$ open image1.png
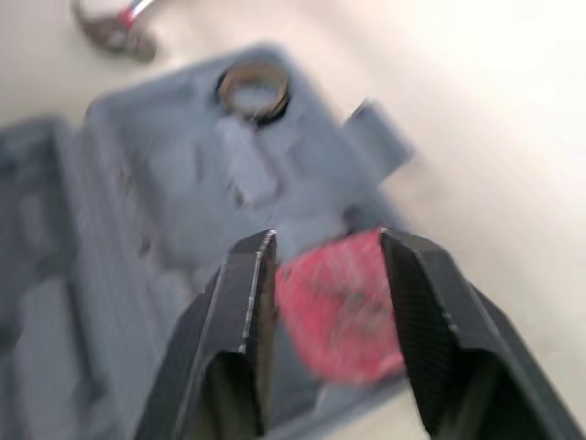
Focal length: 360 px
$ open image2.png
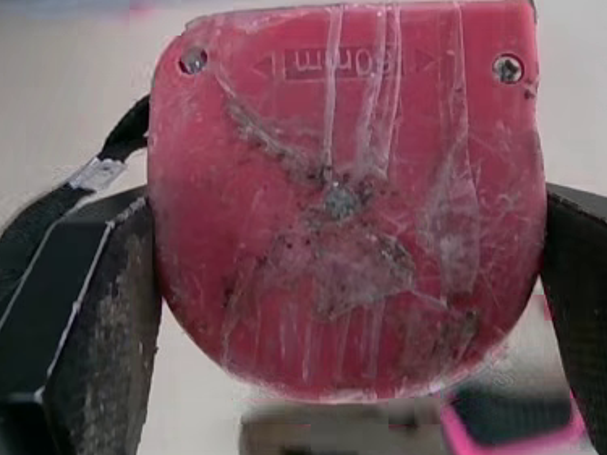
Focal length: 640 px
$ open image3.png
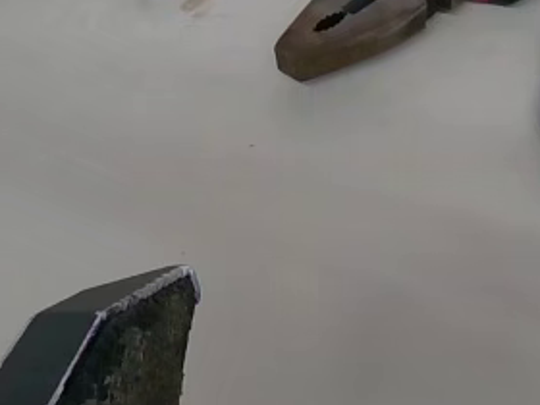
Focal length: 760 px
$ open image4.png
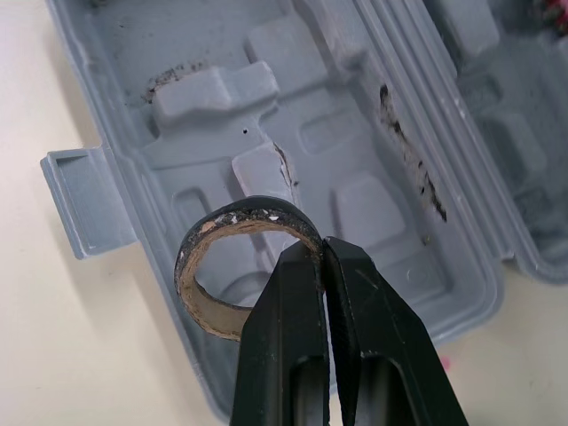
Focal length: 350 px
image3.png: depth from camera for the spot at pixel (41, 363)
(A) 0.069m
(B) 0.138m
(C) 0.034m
A
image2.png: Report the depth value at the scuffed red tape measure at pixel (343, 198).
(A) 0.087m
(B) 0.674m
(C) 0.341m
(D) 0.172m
A
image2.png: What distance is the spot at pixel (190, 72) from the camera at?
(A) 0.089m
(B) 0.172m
A
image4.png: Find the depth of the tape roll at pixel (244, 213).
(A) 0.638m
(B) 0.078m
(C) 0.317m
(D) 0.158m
B
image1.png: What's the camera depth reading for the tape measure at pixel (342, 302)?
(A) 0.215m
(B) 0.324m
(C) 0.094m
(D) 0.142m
D
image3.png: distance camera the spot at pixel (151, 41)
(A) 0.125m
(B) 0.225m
B
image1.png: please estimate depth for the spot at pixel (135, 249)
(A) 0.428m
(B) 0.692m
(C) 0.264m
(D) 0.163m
D
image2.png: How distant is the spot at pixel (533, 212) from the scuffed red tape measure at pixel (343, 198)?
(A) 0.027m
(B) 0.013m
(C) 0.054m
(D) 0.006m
A
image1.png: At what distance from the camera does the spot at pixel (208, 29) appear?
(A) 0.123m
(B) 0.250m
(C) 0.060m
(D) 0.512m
B
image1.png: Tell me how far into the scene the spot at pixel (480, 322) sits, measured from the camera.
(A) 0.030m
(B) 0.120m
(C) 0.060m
C
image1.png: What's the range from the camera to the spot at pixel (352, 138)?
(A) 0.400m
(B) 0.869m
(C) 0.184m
C
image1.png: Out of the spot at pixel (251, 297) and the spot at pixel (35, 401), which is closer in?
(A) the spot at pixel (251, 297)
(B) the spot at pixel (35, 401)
A
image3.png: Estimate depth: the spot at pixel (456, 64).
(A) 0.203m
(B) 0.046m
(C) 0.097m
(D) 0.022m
A
